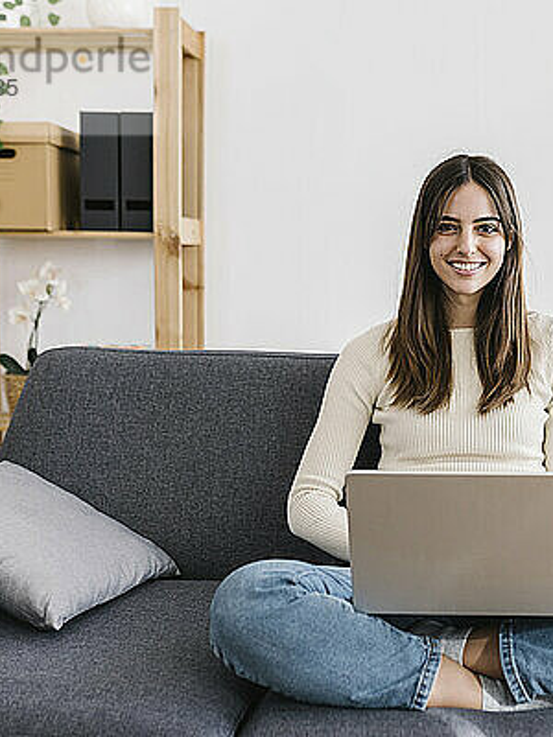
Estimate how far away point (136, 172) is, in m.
3.289
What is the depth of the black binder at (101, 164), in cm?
329.3
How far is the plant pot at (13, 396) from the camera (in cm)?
338.1
